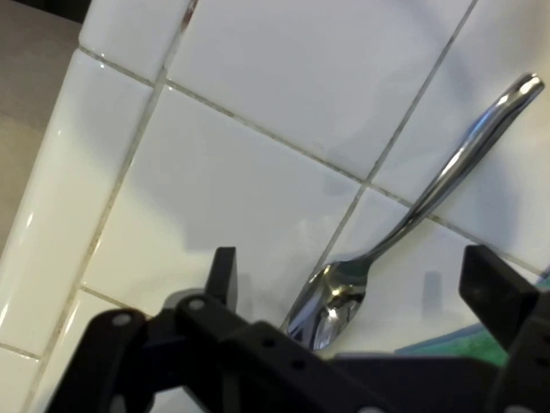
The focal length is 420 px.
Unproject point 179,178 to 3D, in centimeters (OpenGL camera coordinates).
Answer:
(-4.6, 1.3, -20.1)

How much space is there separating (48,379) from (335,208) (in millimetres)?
184

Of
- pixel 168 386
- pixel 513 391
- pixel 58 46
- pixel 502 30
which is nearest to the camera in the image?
pixel 513 391

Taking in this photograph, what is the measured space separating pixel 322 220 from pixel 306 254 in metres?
0.02

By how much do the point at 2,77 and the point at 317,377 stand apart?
1298 millimetres

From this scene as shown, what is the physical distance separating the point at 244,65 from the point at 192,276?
107 millimetres

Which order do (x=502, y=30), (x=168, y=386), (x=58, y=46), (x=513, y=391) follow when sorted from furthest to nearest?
(x=58, y=46) > (x=502, y=30) > (x=168, y=386) > (x=513, y=391)

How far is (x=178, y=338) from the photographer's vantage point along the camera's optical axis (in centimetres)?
11.1

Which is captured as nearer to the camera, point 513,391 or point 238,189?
point 513,391

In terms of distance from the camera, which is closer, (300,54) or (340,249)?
(300,54)

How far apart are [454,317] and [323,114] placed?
0.424ft

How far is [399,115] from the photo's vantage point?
19.4 centimetres

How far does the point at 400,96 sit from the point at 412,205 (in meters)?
0.05

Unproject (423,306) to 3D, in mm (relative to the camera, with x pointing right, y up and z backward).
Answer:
(78, -53, -222)

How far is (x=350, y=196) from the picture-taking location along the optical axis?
20.5 centimetres

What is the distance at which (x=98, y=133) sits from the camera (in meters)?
0.20

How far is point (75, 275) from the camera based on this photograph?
0.705 ft

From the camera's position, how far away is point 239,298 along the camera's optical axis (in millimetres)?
220

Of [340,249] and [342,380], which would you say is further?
[340,249]

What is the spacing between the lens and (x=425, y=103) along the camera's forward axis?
19.3 centimetres

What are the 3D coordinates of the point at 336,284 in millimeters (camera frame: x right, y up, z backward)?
(31, -39, -212)

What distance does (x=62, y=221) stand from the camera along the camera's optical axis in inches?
8.13

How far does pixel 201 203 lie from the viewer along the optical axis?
0.20 m
